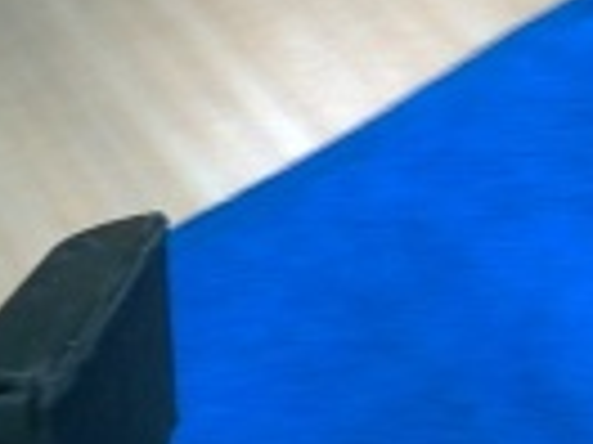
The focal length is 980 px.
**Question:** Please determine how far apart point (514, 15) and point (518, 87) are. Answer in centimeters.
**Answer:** 2.3

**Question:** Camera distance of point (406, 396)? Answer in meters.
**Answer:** 0.169

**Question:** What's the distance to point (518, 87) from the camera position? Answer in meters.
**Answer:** 0.201

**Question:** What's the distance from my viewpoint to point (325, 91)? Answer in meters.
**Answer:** 0.208

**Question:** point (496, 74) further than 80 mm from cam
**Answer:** Yep

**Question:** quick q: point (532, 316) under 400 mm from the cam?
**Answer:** Yep

